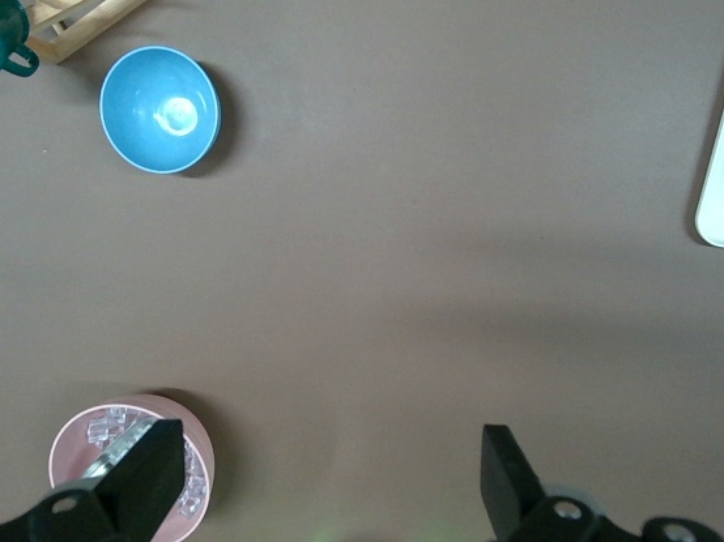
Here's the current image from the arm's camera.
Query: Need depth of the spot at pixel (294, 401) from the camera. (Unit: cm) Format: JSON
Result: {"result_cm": 66.8}
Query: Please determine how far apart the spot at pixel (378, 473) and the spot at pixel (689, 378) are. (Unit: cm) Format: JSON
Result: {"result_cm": 41.1}
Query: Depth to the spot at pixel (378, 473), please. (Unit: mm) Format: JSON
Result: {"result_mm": 679}
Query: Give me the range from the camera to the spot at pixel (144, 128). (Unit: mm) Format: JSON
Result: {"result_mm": 586}
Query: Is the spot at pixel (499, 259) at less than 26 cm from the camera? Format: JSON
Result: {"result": false}
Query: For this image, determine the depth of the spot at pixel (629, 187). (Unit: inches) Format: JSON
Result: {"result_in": 22.8}
